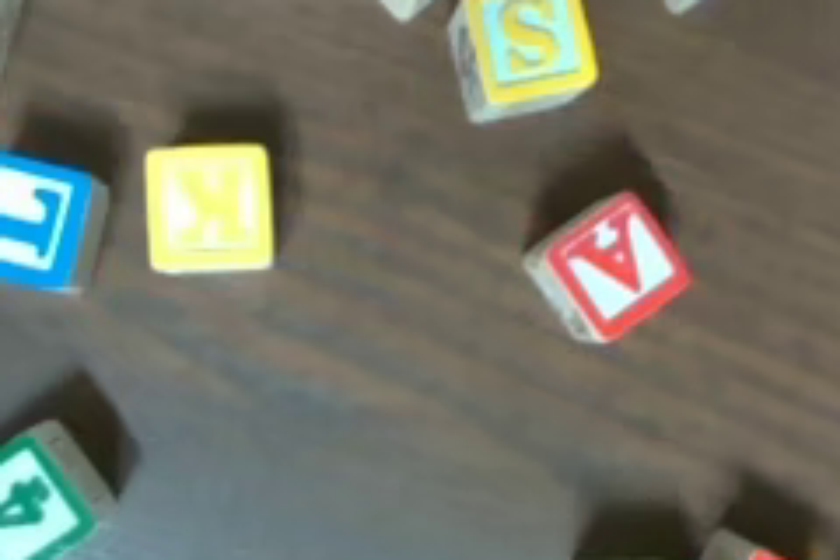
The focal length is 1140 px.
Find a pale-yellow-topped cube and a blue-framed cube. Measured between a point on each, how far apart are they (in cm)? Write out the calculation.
Pale-yellow-topped cube: at (208, 180), depth ≈ 28.3 cm
Blue-framed cube: at (29, 201), depth ≈ 27.9 cm
Offset in the image plane ≈ 4.4 cm
Depth offset = 28.3 - 27.9 = 0.4 cm
Distance = √(offset in the image plane² + depth offset²) = √(4.4² + 0.4²) = 4.4 cm
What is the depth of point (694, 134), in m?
0.326
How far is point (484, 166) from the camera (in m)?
0.321
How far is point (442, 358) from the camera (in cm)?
31.8
